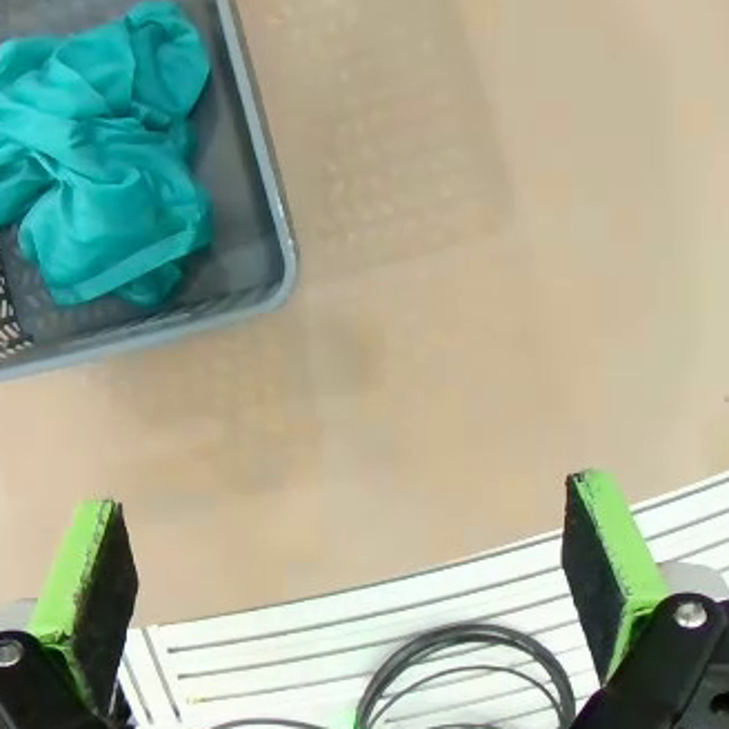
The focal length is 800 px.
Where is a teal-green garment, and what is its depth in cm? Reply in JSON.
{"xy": [81, 154], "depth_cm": 40.4}
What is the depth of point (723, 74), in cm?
49.5
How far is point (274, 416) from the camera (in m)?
0.522
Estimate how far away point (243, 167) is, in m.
0.514
